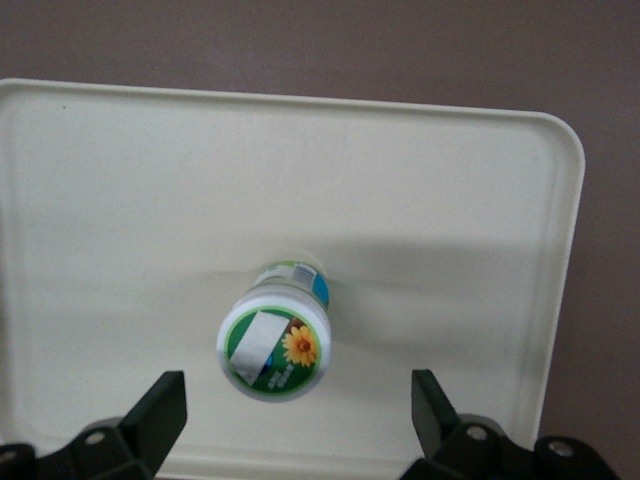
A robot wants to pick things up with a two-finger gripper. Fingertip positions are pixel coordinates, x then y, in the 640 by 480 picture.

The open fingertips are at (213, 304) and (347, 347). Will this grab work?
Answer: Yes

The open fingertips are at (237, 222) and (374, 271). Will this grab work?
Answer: No

